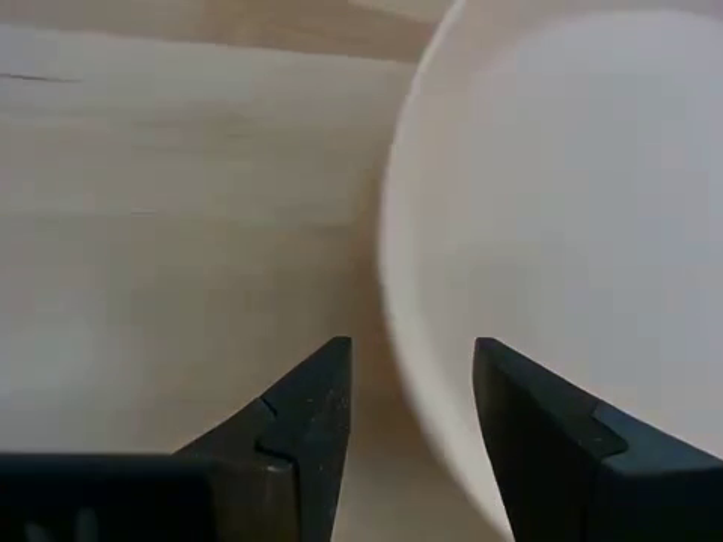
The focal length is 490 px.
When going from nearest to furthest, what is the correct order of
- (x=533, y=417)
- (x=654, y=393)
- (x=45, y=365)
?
(x=533, y=417), (x=45, y=365), (x=654, y=393)

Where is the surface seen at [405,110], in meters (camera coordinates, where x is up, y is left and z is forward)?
(0.042, -0.012, 0.129)

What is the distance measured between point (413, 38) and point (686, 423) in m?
0.139

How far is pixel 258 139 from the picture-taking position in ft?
0.416

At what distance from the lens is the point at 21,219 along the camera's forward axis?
12.0cm

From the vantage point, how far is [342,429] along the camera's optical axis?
90 millimetres

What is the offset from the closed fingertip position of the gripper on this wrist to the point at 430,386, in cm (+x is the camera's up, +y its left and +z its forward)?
(-1.0, -0.5, 1.8)

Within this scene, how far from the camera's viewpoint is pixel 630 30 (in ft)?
0.457

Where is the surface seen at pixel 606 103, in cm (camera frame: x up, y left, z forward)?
(4.9, -7.1, 13.9)

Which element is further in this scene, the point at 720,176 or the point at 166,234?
the point at 720,176

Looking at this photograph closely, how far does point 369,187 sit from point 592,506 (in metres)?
0.092

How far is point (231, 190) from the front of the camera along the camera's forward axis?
12.6 cm

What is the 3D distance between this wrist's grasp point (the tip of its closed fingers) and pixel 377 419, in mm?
32

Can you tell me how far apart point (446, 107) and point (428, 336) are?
0.204 ft

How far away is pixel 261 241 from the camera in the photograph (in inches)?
5.02

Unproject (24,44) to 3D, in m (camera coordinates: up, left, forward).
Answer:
(0.055, 0.081, 0.119)

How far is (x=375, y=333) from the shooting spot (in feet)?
0.432

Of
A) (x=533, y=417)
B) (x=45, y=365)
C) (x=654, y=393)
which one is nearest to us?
(x=533, y=417)

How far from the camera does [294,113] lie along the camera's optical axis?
128mm

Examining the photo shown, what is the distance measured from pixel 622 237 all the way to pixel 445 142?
0.198 ft

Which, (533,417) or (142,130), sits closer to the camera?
(533,417)

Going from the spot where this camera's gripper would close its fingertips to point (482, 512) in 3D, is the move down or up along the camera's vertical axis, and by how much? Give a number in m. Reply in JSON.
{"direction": "down", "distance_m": 0.047}

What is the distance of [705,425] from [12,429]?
0.193m

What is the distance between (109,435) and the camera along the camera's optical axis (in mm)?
124

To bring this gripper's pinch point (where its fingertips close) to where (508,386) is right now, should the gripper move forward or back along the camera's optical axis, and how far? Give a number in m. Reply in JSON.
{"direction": "back", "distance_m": 0.026}

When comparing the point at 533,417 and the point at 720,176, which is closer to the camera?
the point at 533,417

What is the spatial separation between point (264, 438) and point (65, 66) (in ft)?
0.361
